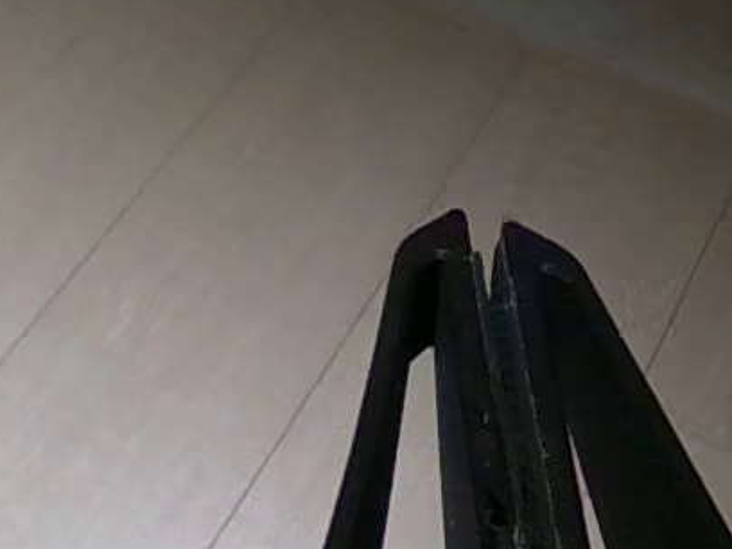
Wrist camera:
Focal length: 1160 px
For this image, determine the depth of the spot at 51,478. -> It's roughly 76.2 cm from the lens.
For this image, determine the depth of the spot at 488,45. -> It's roughly 97.8 cm from the lens.
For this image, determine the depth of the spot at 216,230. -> It's roughly 87.1 cm from the lens.
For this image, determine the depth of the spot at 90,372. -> It's roughly 80.4 cm from the lens.
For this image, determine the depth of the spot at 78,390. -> It's roughly 79.7 cm from the lens.
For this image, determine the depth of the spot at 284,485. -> It's roughly 76.2 cm from the lens.
